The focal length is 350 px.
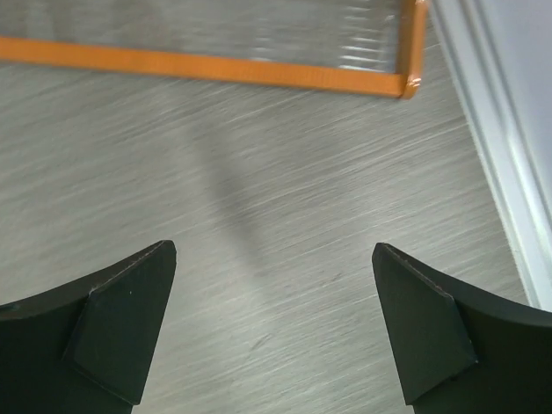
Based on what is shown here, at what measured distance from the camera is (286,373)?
359mm

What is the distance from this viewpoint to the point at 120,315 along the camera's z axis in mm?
100

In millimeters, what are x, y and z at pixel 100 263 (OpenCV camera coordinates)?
(-178, 57, 349)

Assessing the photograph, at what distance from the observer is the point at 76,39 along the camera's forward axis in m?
0.341

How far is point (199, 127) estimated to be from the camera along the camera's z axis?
0.350 metres

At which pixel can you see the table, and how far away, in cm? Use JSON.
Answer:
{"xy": [286, 171], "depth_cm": 35.4}

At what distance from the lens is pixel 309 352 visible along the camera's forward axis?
0.360 metres

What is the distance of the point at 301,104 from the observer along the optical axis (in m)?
0.353

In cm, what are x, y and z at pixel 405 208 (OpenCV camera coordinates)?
(13.6, 0.2, 36.0)

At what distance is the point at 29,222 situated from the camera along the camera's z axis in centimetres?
34.5

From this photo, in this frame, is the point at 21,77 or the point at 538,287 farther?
the point at 538,287

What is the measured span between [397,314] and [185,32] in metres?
0.339

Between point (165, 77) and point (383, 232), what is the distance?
0.275 m

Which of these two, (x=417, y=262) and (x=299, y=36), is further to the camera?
(x=299, y=36)

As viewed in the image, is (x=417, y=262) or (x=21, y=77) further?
(x=21, y=77)

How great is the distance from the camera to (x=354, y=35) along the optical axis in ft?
1.159

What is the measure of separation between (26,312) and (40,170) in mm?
336

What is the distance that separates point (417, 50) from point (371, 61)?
1.98 inches
